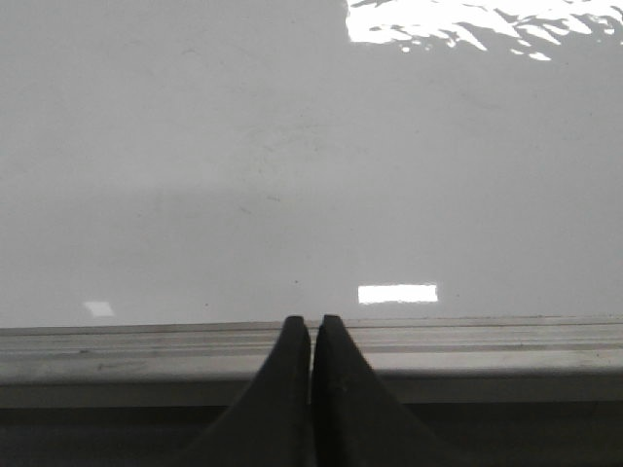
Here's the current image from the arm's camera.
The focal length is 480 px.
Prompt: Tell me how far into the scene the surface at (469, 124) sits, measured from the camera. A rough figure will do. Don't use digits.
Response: one hundred eighty-five millimetres

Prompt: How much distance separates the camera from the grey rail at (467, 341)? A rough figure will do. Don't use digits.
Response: one hundred seventy-nine millimetres

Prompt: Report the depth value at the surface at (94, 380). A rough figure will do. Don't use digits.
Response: one hundred seventy-eight millimetres

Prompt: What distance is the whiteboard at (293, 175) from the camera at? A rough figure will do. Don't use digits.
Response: one hundred eighty-seven millimetres

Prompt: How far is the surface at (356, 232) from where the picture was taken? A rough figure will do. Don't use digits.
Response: one hundred eighty-four millimetres

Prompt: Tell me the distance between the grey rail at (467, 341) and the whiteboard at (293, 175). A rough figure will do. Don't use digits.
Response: ninety millimetres

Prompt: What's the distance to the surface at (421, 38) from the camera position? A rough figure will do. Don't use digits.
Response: one hundred eighty-nine millimetres

